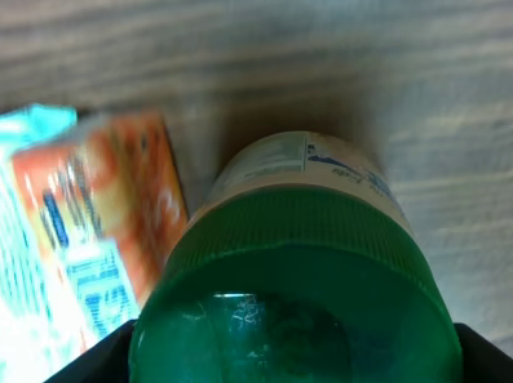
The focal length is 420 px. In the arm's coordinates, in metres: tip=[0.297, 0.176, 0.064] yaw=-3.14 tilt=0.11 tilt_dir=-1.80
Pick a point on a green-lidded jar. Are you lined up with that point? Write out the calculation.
Green-lidded jar: pixel (296, 333)
Going straight down, the gripper lands at: (301, 344)
Offset right in the picture: about -0.001 m
Offset up in the picture: about 0.019 m
Picture right, in the arm's axes = (cos(yaw), sin(yaw)) = (cos(-3.14), sin(-3.14)) = (-1.000, -0.002)
Picture up, in the arm's axes = (-sin(yaw), cos(yaw)) = (0.002, -1.000)
Move = offset right * picture right + offset up * picture up = -0.001 * (-1.000, -0.002) + 0.019 * (0.002, -1.000) = (0.001, -0.019) m
Target = tip + move = (0.297, 0.176) + (0.001, -0.019) = (0.298, 0.157) m
Length of the move = sqrt(0.001^2 + (-0.019)^2) = 0.019 m
Lined up (within 0.02 m)? 0.019 < 0.02, so yes
